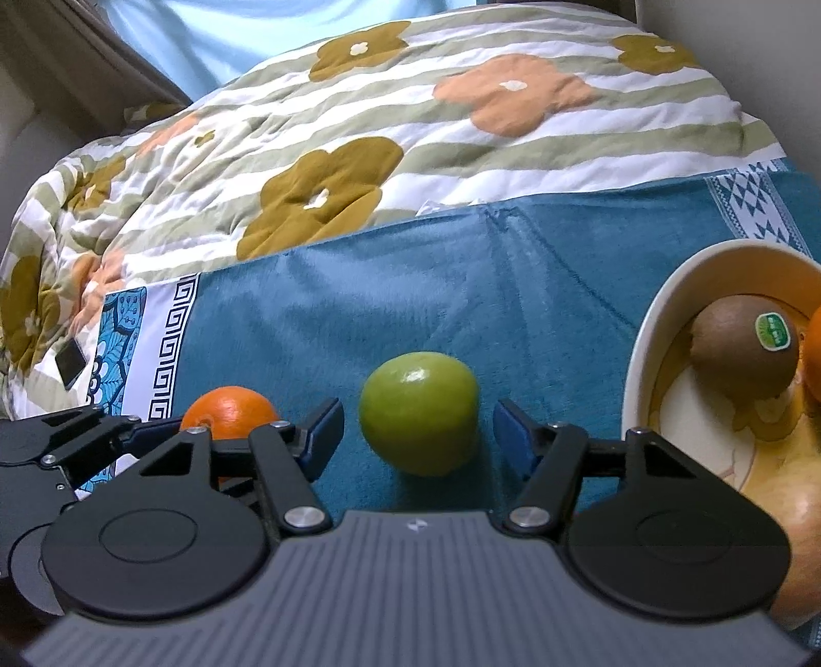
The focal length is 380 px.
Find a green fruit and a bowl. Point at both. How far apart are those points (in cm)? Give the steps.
Green fruit: pixel (420, 399), depth: about 11.8 cm
Bowl: pixel (699, 429), depth: about 13.6 cm
Difference in the image plane: about 13.4 cm
Depth difference = 13.6 - 11.8 = 1.8 cm
Distance = sqrt(difference in the image plane^2 + depth difference^2) = sqrt(13.4^2 + 1.8^2) = 13.5 cm
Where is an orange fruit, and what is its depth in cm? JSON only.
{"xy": [232, 413], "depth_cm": 15.7}
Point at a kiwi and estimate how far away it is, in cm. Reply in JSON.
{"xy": [742, 355], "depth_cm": 11.8}
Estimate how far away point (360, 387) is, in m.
0.194
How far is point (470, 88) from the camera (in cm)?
60.4
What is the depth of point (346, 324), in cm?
21.4
